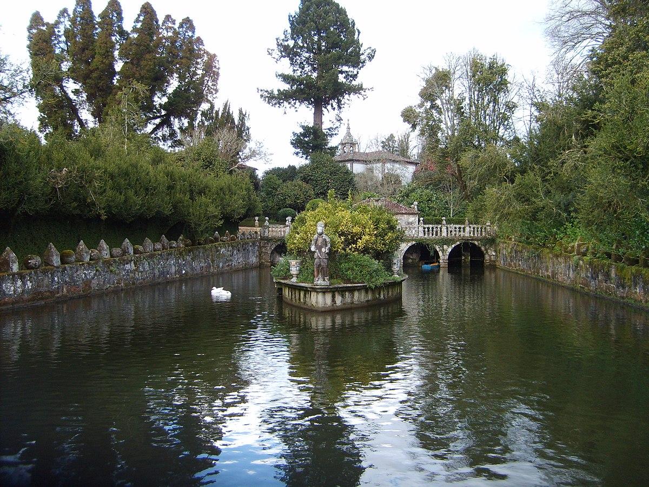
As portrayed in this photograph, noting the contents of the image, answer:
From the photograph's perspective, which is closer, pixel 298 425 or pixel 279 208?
pixel 298 425

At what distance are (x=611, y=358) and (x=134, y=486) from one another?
9.89 metres

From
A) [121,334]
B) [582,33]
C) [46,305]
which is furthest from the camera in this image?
[582,33]

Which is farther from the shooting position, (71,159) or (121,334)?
(71,159)

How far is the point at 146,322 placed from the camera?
51.6 ft

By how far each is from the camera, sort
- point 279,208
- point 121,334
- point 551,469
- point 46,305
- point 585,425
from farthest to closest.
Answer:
1. point 279,208
2. point 46,305
3. point 121,334
4. point 585,425
5. point 551,469

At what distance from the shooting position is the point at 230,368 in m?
11.1

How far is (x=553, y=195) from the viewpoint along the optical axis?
85.0ft

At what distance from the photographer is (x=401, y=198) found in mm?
45531

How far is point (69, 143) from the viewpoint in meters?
23.5

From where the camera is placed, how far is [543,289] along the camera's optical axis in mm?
23812

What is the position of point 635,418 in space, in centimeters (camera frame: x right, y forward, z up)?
(467, 825, -263)

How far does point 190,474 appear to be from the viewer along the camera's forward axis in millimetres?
6586

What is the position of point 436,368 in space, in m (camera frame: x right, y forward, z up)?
(2.26, 11.14, -2.53)

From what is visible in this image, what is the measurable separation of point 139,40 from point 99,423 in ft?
134

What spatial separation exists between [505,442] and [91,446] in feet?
18.3

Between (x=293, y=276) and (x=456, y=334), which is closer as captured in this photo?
(x=456, y=334)

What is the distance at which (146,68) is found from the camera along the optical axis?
140 ft

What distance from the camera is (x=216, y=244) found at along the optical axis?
32250 mm

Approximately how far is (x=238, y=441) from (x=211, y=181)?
26330mm

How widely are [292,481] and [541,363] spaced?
6.95 m

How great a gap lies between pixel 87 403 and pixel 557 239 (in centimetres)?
2337

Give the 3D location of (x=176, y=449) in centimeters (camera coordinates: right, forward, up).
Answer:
(-196, 724, -272)
